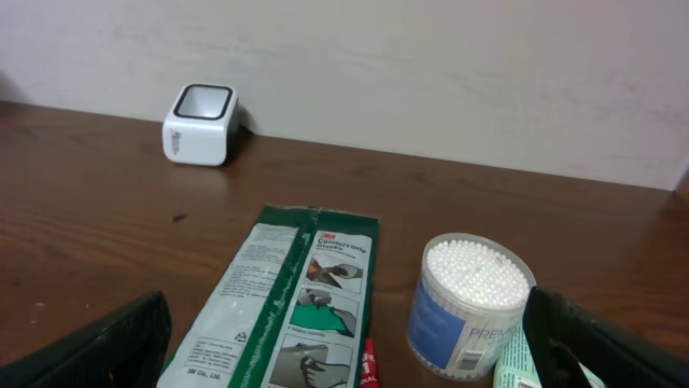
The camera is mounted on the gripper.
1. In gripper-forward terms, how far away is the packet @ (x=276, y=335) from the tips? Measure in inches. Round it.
5 inches
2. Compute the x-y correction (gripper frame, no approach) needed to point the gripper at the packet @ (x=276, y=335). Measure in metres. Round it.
left: 0.05 metres, down: 0.13 metres
